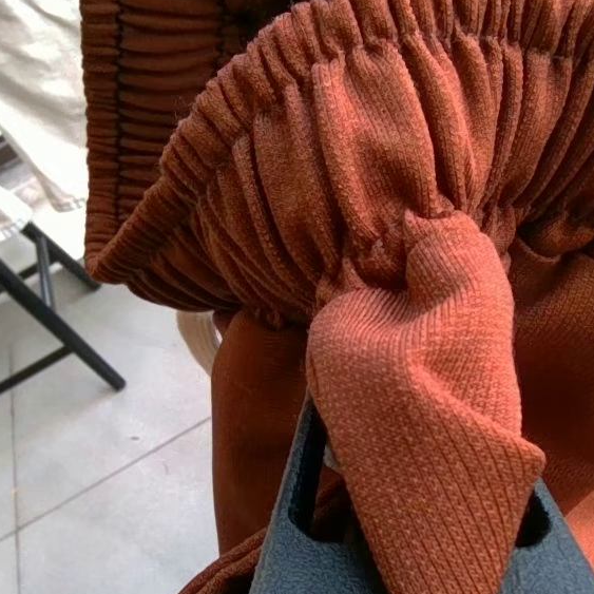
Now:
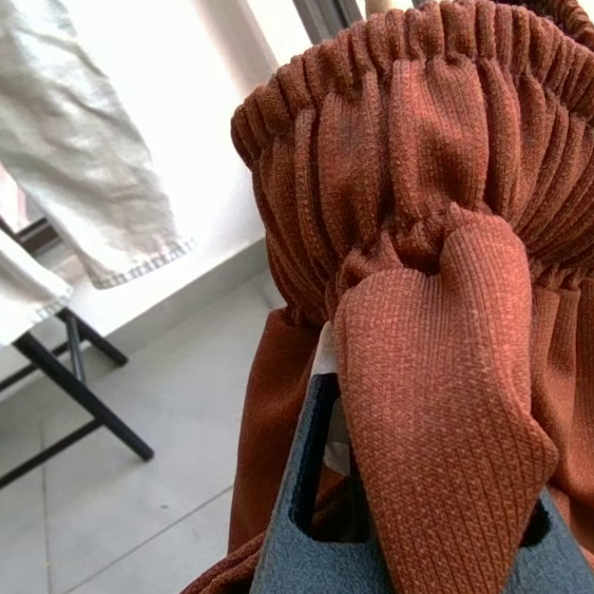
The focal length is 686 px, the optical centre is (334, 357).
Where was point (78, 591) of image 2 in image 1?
[45, 520]
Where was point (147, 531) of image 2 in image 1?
[116, 462]
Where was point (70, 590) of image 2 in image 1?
[36, 518]
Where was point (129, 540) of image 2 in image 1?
[97, 471]
